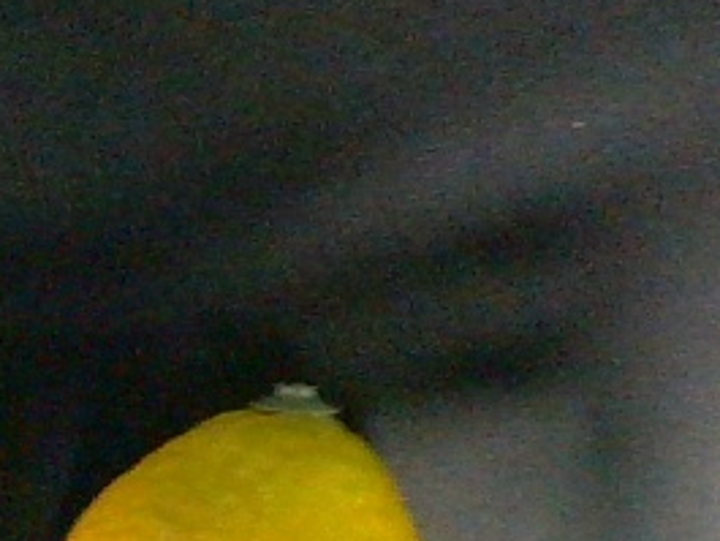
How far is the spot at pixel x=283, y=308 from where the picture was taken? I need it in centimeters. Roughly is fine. About 16 centimeters.
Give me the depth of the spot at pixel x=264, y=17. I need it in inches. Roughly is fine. The camera is 6 inches from the spot at pixel x=264, y=17.
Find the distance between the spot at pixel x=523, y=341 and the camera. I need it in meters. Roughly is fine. The spot at pixel x=523, y=341 sits about 0.16 meters away.
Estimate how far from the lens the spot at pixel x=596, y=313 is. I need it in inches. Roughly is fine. Roughly 6 inches.
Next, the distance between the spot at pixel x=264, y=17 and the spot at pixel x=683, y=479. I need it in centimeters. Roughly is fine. Straight line: 9 centimeters.
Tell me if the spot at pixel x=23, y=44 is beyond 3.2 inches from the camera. yes
